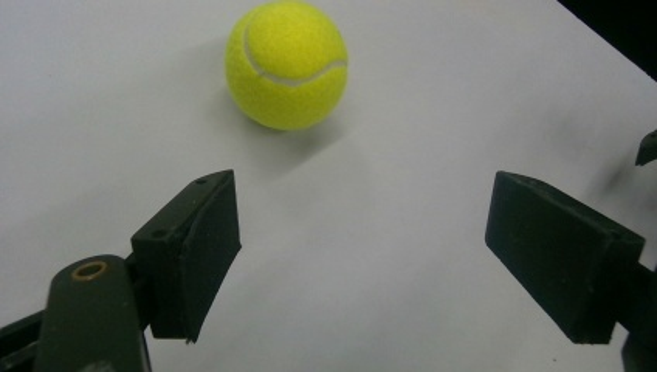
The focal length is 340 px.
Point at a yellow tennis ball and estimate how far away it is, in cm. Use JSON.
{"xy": [285, 50], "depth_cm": 15.2}
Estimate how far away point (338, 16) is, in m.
0.266
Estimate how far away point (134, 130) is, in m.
0.181
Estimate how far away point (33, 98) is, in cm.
17.4
